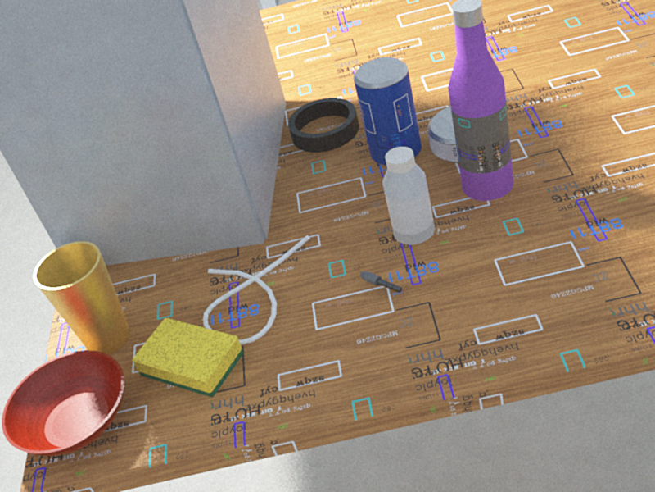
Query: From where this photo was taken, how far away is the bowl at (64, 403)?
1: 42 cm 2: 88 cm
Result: 2
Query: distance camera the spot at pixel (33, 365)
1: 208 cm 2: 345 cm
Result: 1
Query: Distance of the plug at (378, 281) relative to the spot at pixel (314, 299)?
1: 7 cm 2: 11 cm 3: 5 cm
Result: 1
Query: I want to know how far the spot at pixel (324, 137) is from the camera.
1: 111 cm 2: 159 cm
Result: 1
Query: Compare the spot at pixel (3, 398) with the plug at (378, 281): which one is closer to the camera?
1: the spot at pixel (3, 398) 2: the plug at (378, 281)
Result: 2
